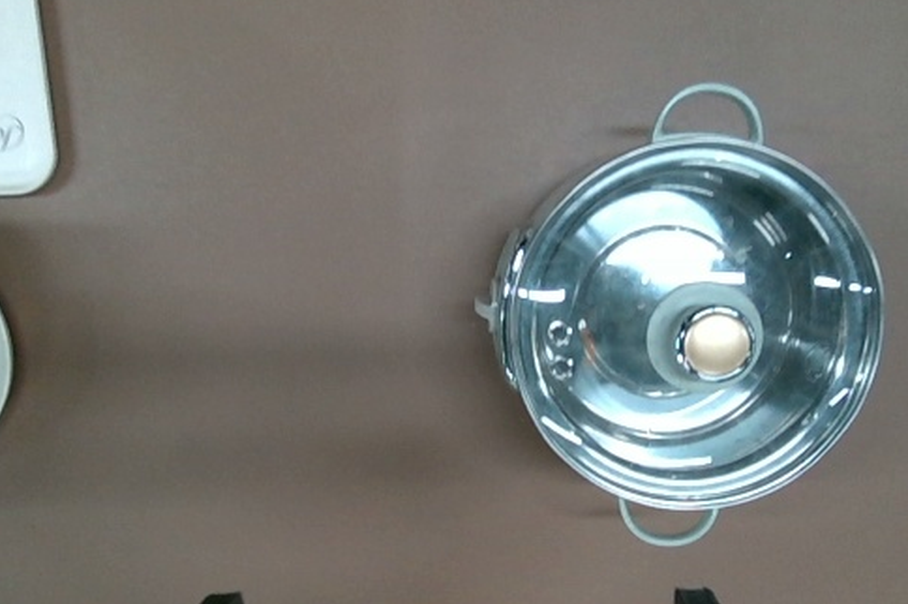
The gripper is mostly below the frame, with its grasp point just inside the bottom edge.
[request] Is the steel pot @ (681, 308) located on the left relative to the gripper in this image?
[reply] No
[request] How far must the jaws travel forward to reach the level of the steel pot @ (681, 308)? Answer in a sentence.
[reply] Only counting the approach direction, the steel pot @ (681, 308) is forward of the fingertip plane by 271 mm.
